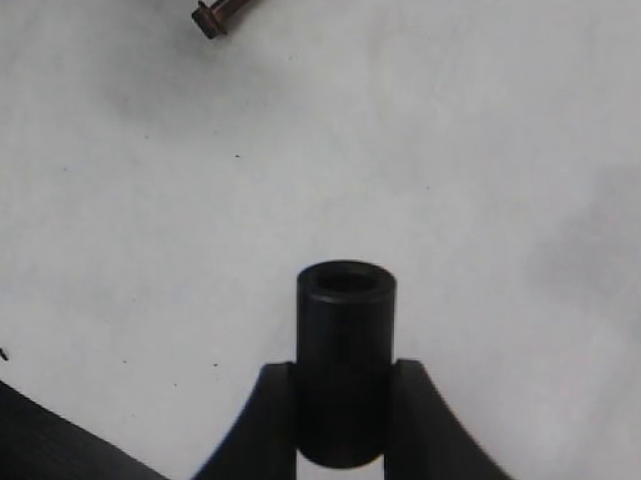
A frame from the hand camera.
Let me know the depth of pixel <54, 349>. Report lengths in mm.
334 mm
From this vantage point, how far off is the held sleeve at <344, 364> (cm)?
10.5 cm
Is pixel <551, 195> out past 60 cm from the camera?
no
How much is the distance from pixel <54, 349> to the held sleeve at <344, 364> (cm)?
27.4 cm
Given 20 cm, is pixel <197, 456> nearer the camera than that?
no
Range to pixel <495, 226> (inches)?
11.4 in
